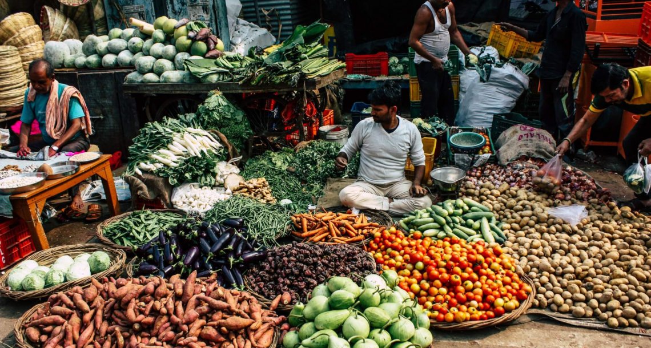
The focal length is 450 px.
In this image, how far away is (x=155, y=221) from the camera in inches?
189

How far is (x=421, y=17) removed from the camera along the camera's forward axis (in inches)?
245

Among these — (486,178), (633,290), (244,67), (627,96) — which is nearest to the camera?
(633,290)

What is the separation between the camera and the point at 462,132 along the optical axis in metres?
6.25

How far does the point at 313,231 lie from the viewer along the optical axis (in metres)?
4.45

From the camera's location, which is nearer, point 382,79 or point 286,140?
point 286,140

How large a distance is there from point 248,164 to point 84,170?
2.07m

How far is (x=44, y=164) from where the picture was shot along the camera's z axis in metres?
4.62

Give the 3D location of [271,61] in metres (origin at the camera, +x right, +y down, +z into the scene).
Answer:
(-0.83, -1.73, 6.96)

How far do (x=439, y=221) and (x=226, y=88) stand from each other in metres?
4.02

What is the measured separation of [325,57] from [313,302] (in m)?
5.52

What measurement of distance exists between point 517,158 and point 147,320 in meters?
4.55

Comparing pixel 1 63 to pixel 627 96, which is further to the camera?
pixel 1 63

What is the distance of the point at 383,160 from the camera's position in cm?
497

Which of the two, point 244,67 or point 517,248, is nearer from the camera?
point 517,248

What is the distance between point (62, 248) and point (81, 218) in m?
1.38

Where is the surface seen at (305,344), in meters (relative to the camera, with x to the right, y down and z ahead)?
(-0.12, 1.00, 2.66)

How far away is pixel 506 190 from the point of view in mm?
4988

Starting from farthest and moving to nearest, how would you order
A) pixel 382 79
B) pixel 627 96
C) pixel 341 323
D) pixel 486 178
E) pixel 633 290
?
pixel 382 79 > pixel 486 178 > pixel 627 96 > pixel 633 290 > pixel 341 323

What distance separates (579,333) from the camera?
3.34 m

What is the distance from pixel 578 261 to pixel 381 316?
7.11 feet

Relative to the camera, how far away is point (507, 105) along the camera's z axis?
714cm

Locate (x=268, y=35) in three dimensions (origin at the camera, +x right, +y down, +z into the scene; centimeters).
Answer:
(-125, -302, 989)
